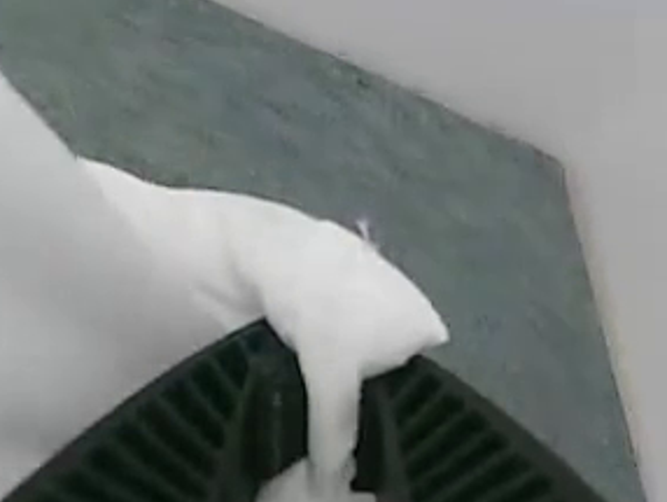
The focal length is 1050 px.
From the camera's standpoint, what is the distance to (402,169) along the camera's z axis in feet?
2.135

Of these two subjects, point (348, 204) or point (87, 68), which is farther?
point (348, 204)

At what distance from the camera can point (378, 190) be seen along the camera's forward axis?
62.7 cm

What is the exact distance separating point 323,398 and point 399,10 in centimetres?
55.1

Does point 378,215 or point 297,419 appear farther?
point 378,215

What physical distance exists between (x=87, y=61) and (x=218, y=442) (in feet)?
1.500

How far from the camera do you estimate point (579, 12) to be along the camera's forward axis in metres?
0.654

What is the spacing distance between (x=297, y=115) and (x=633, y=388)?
0.895ft

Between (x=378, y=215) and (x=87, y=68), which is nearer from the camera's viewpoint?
(x=87, y=68)

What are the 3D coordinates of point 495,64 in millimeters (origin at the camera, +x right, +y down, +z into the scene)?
(108, -124, 688)

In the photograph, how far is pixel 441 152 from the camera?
68.4 cm

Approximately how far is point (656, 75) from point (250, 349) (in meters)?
0.617

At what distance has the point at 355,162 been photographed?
62.8 centimetres

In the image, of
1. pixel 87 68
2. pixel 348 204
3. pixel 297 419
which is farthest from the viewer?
pixel 348 204

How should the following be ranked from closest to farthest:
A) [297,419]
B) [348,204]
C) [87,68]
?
[297,419], [87,68], [348,204]

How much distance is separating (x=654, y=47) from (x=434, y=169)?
6.63 inches

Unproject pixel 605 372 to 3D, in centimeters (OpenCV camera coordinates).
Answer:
(17.4, 7.8, 67.2)

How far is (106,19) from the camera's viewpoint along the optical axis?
56.3cm

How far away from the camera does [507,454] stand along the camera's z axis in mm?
105

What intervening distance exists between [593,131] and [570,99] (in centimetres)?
3.2

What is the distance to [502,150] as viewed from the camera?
72.8 centimetres

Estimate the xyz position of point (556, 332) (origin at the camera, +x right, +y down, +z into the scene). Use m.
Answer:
(0.140, 0.052, 0.661)

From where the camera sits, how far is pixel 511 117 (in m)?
0.733
